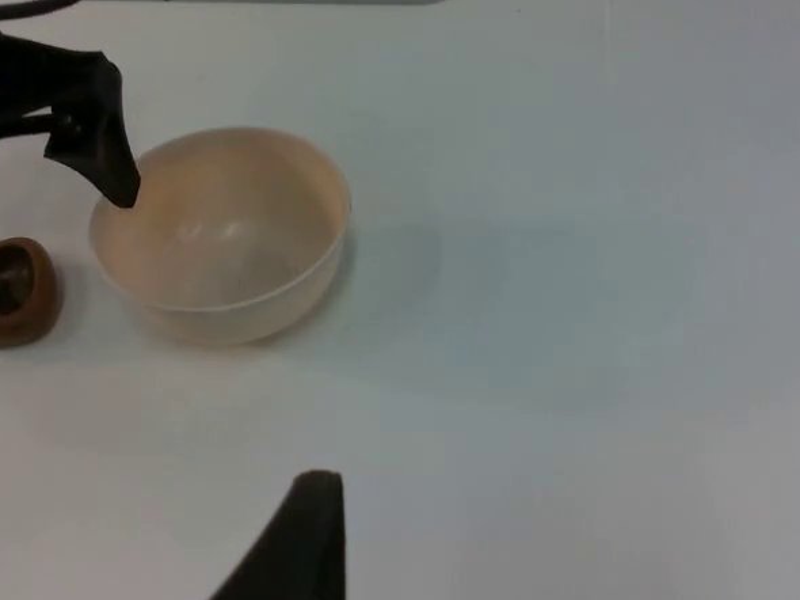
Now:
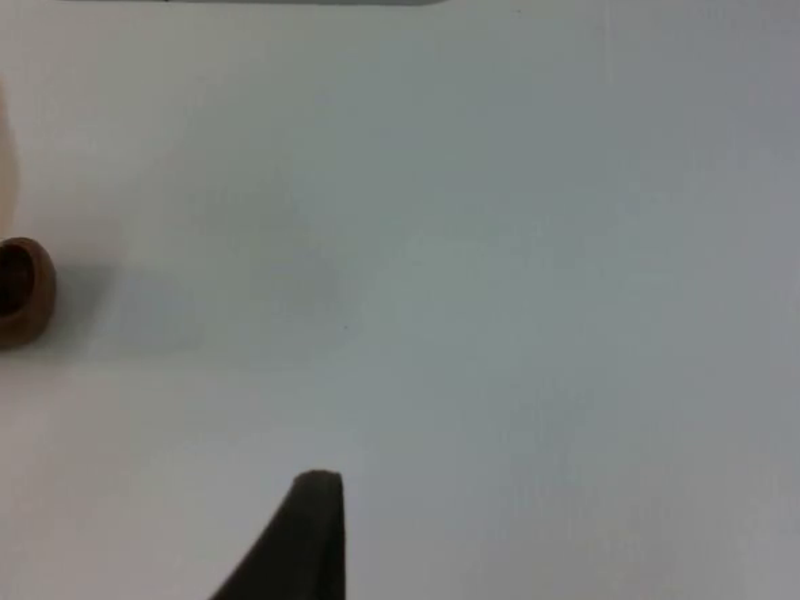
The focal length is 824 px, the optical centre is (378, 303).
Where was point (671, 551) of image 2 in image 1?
[671, 550]
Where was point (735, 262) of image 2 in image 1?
[735, 261]
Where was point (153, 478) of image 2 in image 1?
[153, 477]
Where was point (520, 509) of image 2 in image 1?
[519, 508]
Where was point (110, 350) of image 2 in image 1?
[110, 350]
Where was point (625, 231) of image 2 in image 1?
[625, 230]
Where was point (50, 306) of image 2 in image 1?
[51, 305]
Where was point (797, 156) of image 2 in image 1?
[797, 155]
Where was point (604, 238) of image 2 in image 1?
[603, 237]
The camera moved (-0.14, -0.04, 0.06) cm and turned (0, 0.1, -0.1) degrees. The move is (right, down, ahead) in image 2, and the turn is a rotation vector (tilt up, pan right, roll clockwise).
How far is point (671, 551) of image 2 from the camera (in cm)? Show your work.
In image 1: (671, 550)
Lens distortion: small
Corrected for the turn = (671, 550) rotated by (0, -0.1, 0.1) degrees = (669, 550)
Disparity in x = 669 - 671 = -2 px, too small to triangulate
Depth ≈ 39.2 cm
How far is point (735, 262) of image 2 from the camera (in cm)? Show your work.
In image 1: (735, 261)
Lens distortion: small
Corrected for the turn = (735, 261) rotated by (0, -0.1, 0.1) degrees = (733, 262)
Disparity in x = 733 - 735 = -2 px, too small to triangulate
Depth ≈ 50.6 cm
